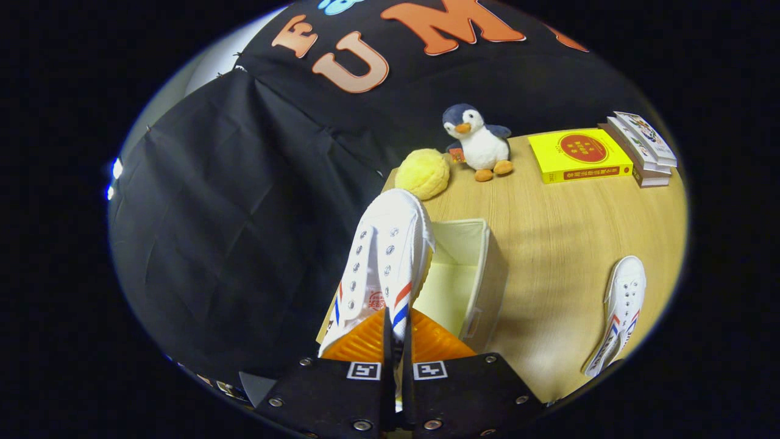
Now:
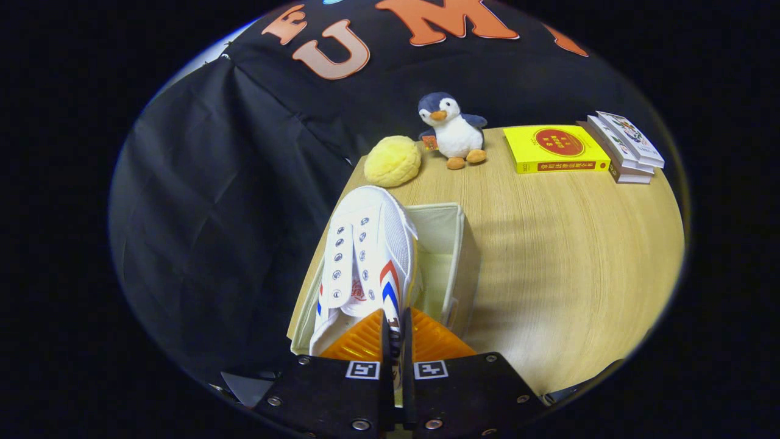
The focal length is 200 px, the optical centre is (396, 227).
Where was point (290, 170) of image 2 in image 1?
[324, 183]
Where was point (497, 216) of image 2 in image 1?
[524, 227]
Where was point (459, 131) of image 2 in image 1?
[485, 142]
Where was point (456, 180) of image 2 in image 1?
[484, 192]
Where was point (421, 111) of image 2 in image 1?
[446, 124]
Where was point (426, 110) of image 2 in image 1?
[451, 123]
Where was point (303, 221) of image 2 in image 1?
[337, 232]
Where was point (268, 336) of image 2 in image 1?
[297, 340]
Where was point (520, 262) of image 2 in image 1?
[546, 272]
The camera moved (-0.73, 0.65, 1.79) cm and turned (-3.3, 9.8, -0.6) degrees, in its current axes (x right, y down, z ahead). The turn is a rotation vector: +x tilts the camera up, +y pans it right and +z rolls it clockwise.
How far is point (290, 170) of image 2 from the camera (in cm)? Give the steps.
Same point in image 1: (324, 183)
Lens distortion: too large to triangulate
Estimated depth ≈ 94.0 cm
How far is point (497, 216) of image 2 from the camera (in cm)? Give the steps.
Same point in image 1: (524, 227)
Lens distortion: too large to triangulate
Estimated depth ≈ 37.3 cm
